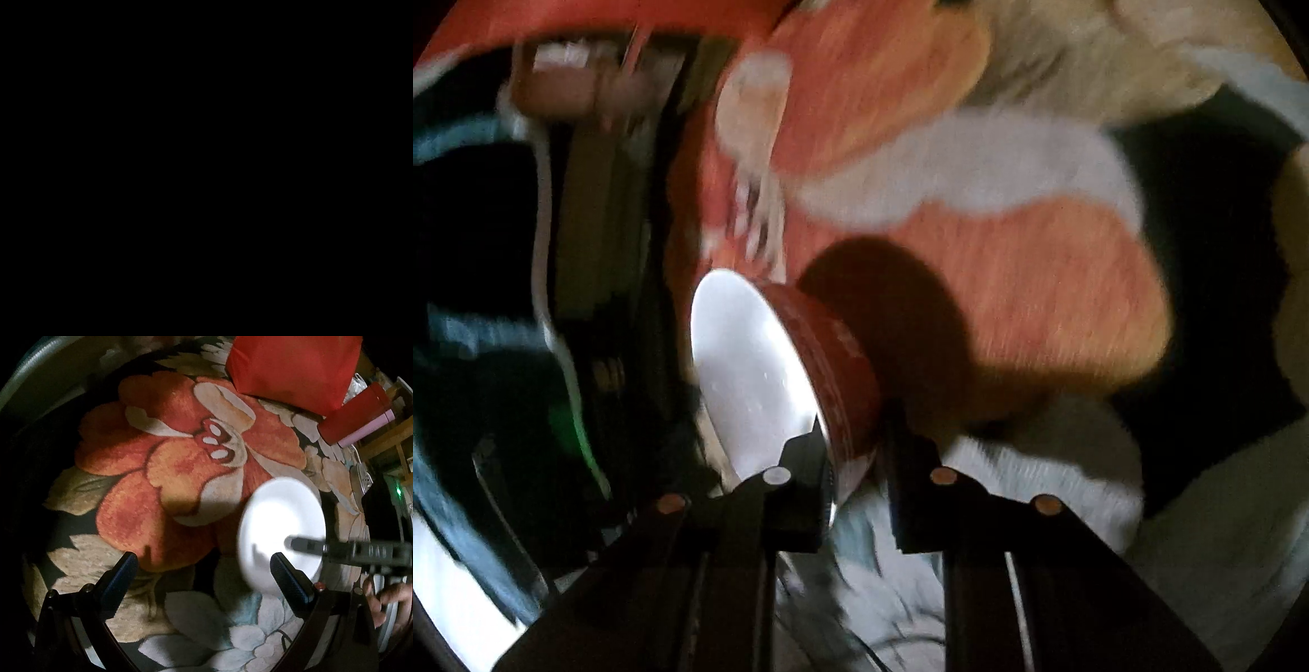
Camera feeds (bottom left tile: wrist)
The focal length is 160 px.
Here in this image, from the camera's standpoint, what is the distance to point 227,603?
0.149 metres

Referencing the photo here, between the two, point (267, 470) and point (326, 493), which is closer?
point (267, 470)

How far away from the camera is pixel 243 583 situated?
15.8 centimetres

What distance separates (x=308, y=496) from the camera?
16.1 centimetres

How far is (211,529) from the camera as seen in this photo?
161mm

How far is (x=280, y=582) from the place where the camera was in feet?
0.297

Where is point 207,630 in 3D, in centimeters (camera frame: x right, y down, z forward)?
(0.1, 13.3, 13.7)

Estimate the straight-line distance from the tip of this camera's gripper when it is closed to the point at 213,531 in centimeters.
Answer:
3.3

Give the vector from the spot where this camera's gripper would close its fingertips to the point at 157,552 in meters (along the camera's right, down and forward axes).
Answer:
(-0.047, 0.007, 0.012)

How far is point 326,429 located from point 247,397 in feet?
0.675

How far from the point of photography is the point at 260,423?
0.216m

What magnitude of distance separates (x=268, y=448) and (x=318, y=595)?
0.664ft

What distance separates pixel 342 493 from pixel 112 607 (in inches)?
16.03

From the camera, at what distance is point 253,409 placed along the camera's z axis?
0.723ft

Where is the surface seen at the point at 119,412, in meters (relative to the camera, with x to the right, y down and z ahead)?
(-0.114, -0.125, 0.156)

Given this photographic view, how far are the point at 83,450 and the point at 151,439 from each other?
86 millimetres

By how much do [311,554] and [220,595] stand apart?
10.6cm

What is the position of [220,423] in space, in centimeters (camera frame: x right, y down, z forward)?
(1.8, -11.4, 19.3)

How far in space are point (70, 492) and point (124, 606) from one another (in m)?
0.133

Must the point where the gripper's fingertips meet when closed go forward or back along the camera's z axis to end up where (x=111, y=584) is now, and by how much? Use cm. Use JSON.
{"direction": "back", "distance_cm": 5.9}

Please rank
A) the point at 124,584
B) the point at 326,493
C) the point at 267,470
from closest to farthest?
the point at 124,584, the point at 267,470, the point at 326,493

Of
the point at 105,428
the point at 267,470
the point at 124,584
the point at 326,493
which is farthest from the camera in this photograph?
the point at 326,493

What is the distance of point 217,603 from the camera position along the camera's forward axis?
14.7cm

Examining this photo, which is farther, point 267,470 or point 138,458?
point 267,470

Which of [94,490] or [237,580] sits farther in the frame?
[237,580]

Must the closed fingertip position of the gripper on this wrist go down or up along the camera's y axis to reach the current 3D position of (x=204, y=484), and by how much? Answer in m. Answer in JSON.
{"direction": "up", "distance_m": 0.060}

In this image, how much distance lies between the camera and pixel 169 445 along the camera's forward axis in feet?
0.548
